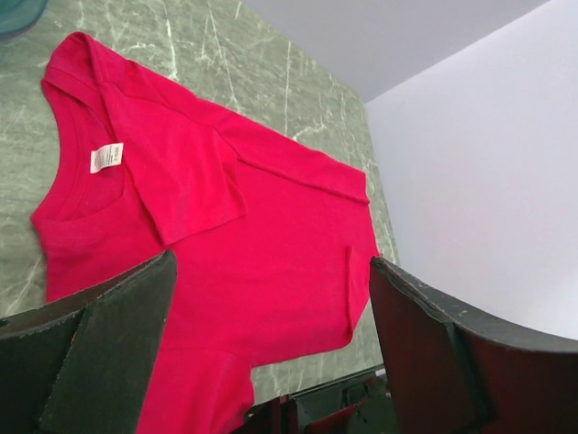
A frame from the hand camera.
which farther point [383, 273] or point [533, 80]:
Point [533, 80]
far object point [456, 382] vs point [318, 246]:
Point [318, 246]
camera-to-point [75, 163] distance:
350 mm
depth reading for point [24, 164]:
320 mm
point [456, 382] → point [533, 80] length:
940 mm
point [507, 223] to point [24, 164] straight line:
854 mm
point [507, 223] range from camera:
780 mm
